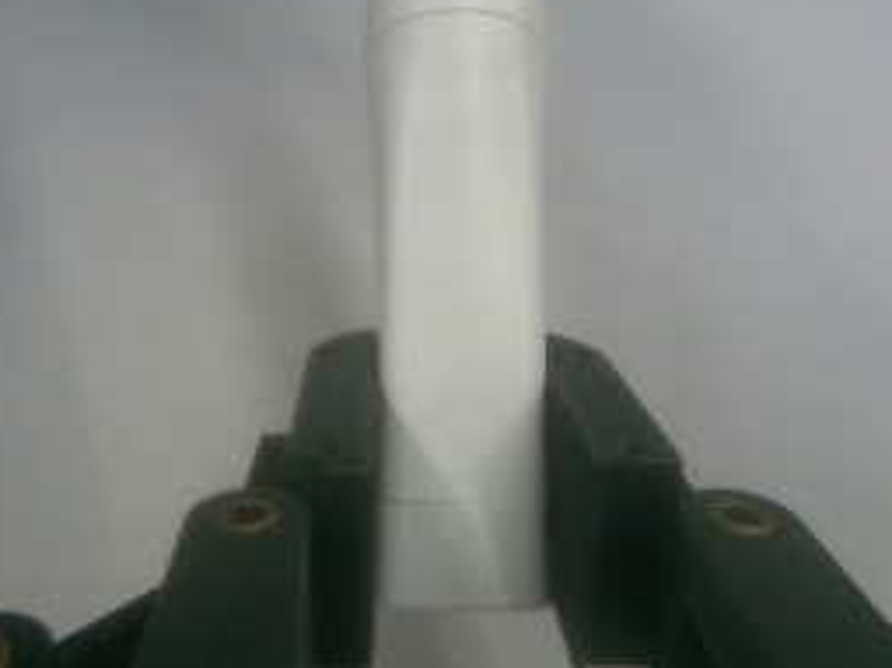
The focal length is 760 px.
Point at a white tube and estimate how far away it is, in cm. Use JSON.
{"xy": [456, 61], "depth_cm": 8.6}
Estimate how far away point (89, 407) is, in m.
0.158
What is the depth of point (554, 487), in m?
0.081
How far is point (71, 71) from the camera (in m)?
0.216
